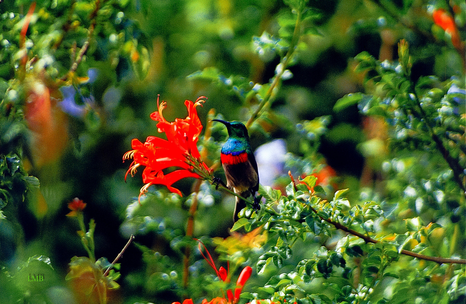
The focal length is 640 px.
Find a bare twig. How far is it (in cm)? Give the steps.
Location: (190, 231)
Endpoints: (183, 286), (197, 178)
Size in pixels = sqrt((197 - 183)**2 + (286 - 178)**2) = 109 px
Real size ~ 11.8 cm
Distance from the camera = focal length * real size / size in pixels = 640 * 11.8 / 109 = 69.3 cm
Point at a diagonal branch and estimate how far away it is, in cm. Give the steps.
Location: (119, 255)
Endpoints: (104, 276), (133, 235)
Size in pixels = sqrt((133 - 104)**2 + (276 - 235)**2) = 50 px
Real size ~ 4.6 cm
Distance from the camera = focal length * real size / size in pixels = 640 * 4.6 / 50 = 58.9 cm
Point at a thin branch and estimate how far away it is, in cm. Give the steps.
Location: (281, 72)
Endpoints: (248, 127), (301, 11)
Size in pixels = sqrt((301 - 248)**2 + (127 - 11)**2) = 128 px
Real size ~ 13.5 cm
Distance from the camera = focal length * real size / size in pixels = 640 * 13.5 / 128 = 67.5 cm
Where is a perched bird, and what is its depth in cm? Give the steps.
Location: (239, 165)
Endpoints: (233, 122), (237, 219)
Size in pixels = sqrt((237 - 233)**2 + (219 - 122)**2) = 97 px
Real size ~ 9.2 cm
Distance from the camera = focal length * real size / size in pixels = 640 * 9.2 / 97 = 60.7 cm
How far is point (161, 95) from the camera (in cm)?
98.4
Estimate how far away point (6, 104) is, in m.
0.65
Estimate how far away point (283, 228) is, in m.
0.55
